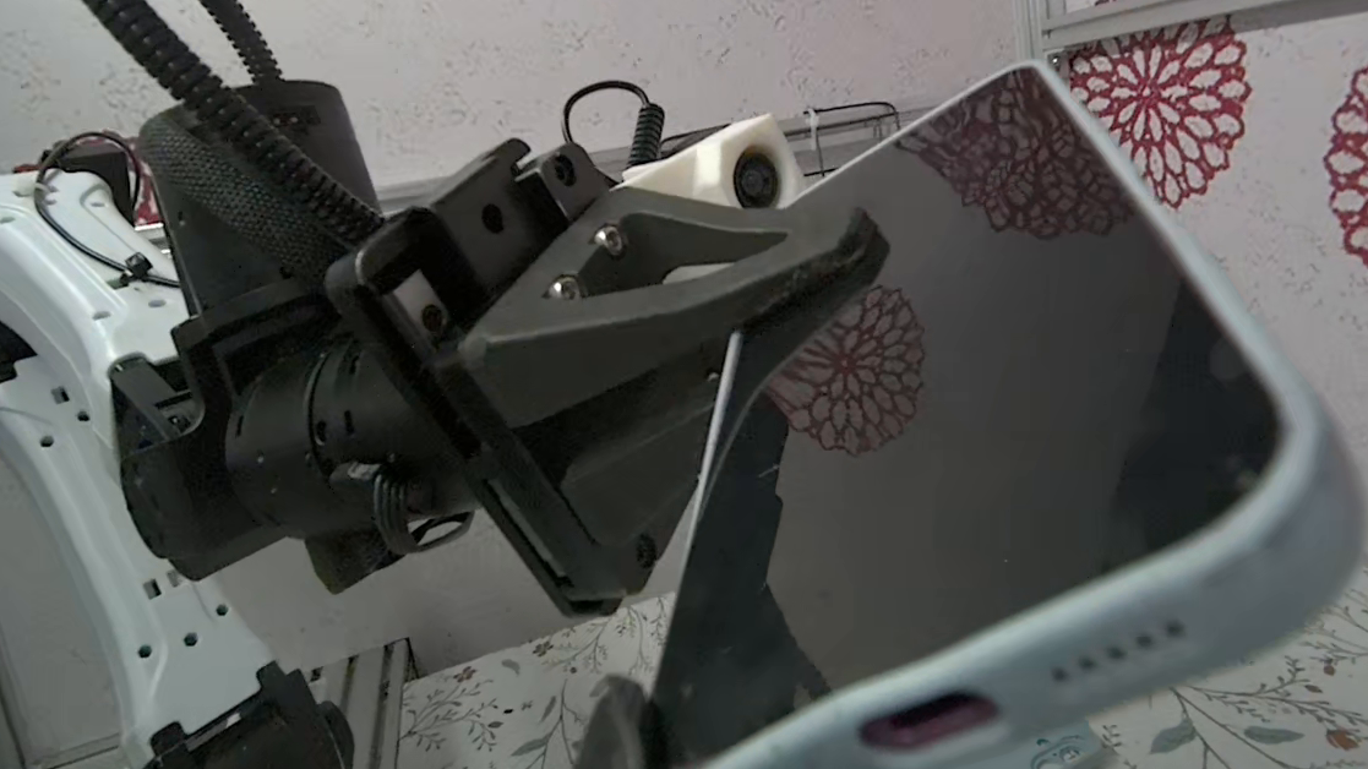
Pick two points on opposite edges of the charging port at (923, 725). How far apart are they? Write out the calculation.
Actual size ≈ 1.1 cm
Opposite edges: (868, 744), (991, 703)
Size in pixels = sqrt((991 - 868)^2 + (744 - 703)^2) = 130 px
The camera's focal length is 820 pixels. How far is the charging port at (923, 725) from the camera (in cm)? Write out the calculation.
Distance from the camera = focal length * actual size / size in pixels = 820 * 1.1 / 130 = 6.9 cm
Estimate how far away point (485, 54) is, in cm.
70.7
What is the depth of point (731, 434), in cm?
13.0
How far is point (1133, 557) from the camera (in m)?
0.068
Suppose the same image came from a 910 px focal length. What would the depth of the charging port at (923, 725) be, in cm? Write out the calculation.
Distance from the camera = focal length * actual size / size in pixels = 910 * 1.1 / 130 = 7.7 cm
